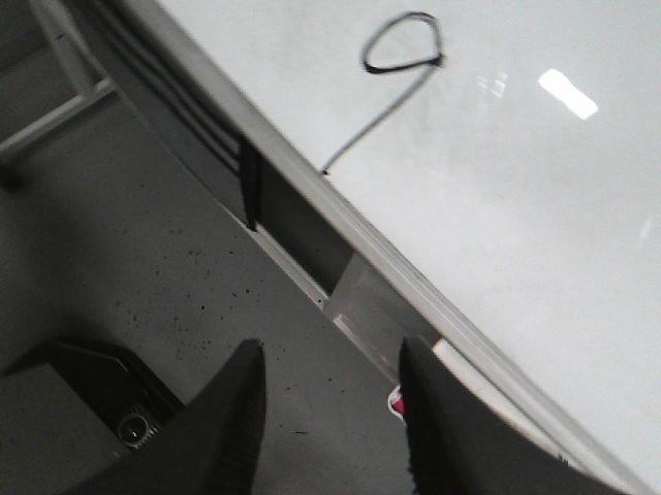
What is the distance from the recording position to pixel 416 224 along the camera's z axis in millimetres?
303

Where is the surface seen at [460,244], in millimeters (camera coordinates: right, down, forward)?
(73, 5, 293)

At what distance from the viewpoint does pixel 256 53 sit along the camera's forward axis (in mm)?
323

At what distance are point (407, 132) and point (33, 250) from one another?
1098mm

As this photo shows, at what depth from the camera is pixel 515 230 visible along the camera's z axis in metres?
0.28

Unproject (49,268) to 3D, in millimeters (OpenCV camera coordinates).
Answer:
(-625, 70, 1116)

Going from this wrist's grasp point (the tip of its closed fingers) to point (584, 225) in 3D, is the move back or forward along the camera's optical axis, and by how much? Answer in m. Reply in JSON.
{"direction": "forward", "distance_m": 0.141}

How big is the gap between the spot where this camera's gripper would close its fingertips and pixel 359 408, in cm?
101.5

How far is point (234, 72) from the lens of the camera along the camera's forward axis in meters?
0.33

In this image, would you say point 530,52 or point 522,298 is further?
point 522,298

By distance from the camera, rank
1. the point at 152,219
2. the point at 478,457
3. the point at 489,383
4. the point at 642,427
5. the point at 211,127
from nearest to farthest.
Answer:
1. the point at 478,457
2. the point at 642,427
3. the point at 489,383
4. the point at 211,127
5. the point at 152,219

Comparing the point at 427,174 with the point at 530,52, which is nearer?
the point at 530,52

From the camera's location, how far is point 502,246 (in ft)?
0.93

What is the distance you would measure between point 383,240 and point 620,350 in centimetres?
14.1

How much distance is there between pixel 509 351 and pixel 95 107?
1.19m

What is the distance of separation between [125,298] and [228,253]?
239mm

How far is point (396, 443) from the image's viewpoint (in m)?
1.06

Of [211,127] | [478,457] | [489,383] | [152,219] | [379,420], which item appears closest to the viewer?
[478,457]

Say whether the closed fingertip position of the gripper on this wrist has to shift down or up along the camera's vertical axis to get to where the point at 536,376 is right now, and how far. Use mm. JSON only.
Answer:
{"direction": "down", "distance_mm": 49}

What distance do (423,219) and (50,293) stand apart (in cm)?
104.7

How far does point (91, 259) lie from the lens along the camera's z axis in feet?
3.71

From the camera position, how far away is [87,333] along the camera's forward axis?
42.29 inches

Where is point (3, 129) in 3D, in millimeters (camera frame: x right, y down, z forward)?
(-782, -254, 1204)

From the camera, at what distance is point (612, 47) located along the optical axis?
0.23m

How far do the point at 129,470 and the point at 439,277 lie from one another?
0.26 metres

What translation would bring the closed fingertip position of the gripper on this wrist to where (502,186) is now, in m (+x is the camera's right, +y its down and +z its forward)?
(0.089, -0.059, 0.155)

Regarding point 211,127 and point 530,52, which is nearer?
point 530,52
